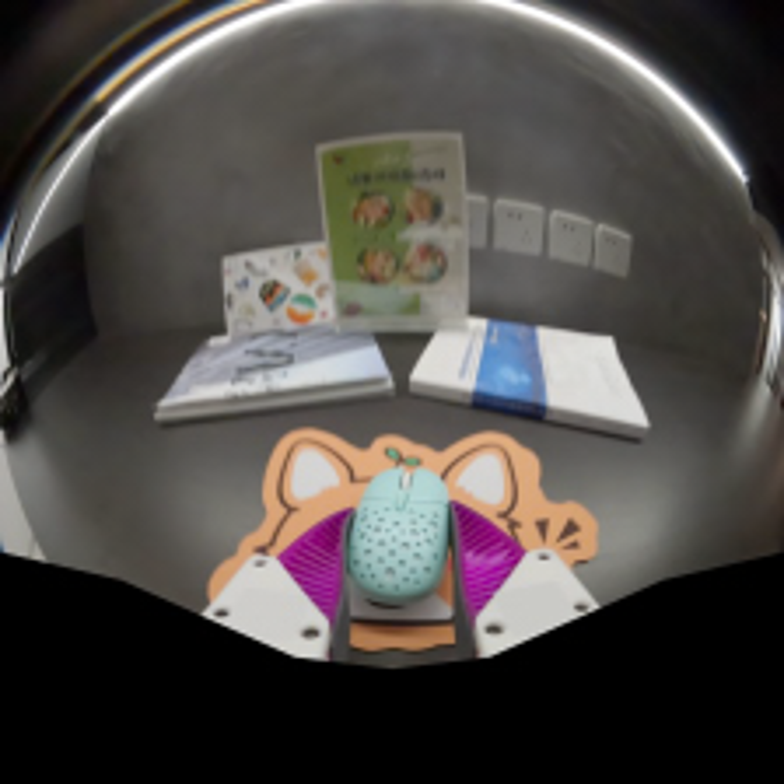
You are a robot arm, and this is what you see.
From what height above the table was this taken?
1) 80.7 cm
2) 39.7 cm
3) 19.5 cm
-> 3
